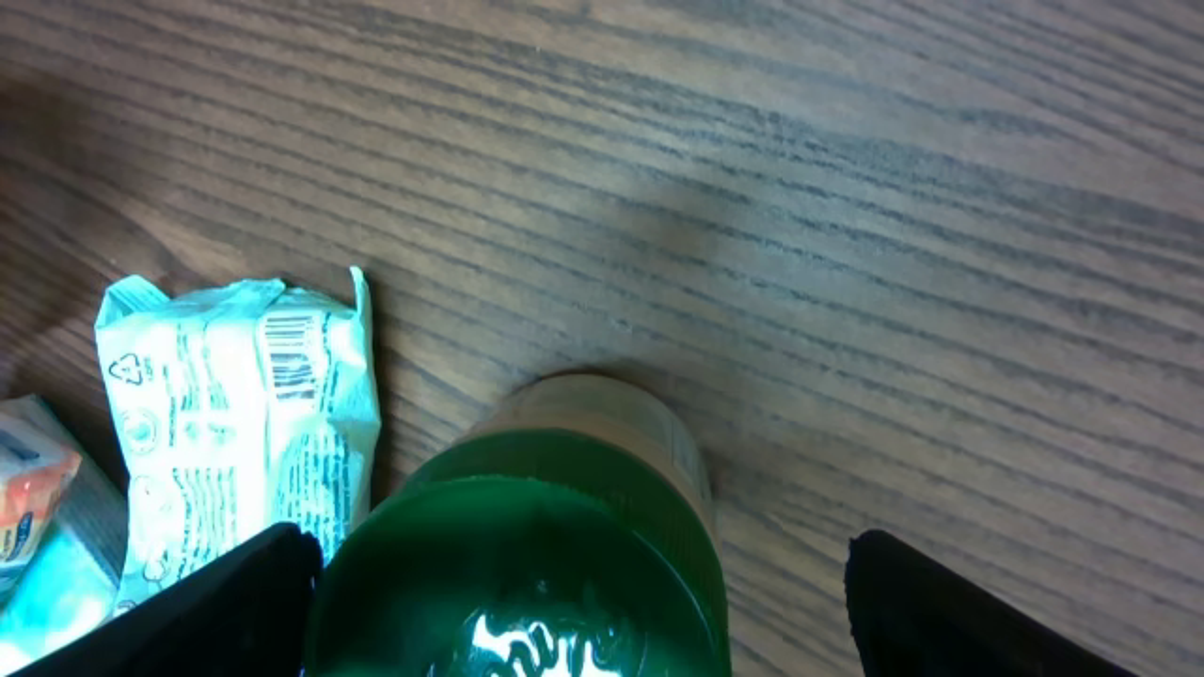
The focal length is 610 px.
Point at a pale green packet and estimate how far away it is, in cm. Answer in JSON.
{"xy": [236, 363], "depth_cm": 16.0}
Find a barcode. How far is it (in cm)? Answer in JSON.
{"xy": [286, 328], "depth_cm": 15.8}
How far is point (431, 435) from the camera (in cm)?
17.6
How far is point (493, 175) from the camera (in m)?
0.166
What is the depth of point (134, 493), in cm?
17.1
